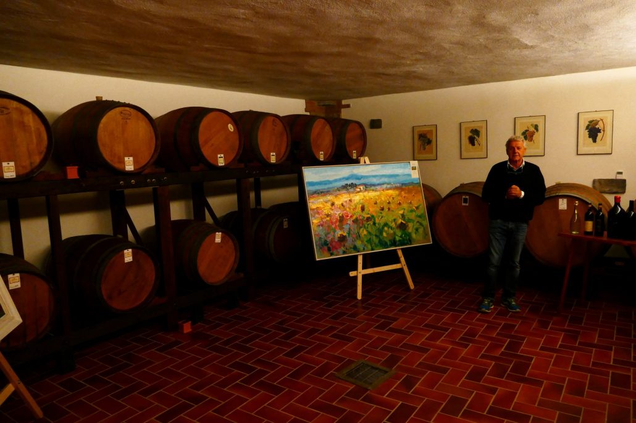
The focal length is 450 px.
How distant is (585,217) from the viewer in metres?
4.46

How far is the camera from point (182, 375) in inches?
133

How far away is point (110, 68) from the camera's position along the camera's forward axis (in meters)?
4.25

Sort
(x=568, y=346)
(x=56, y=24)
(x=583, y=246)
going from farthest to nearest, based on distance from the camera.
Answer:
1. (x=583, y=246)
2. (x=568, y=346)
3. (x=56, y=24)

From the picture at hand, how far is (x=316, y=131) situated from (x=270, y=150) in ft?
2.66

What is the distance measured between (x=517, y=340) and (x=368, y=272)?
171 centimetres

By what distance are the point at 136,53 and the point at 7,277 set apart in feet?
6.53

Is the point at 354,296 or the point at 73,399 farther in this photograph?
the point at 354,296

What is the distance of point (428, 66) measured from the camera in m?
4.87

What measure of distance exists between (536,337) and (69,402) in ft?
12.0

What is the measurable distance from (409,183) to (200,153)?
2521 millimetres

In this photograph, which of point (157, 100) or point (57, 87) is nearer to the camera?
point (57, 87)

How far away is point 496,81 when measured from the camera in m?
5.97

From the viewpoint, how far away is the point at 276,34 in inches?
134

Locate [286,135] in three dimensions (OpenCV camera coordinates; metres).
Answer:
(-0.36, -0.86, 5.11)

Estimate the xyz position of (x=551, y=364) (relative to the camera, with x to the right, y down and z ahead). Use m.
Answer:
(1.74, 1.14, 3.38)

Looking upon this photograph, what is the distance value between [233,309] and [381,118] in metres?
3.88

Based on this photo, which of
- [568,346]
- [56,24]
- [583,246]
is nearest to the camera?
[56,24]

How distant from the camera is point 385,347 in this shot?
376 centimetres

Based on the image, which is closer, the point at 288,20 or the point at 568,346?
the point at 288,20

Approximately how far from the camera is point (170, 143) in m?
4.24

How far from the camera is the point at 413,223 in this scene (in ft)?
17.5

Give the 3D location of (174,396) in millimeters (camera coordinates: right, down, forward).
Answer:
(-974, 1259, 3078)
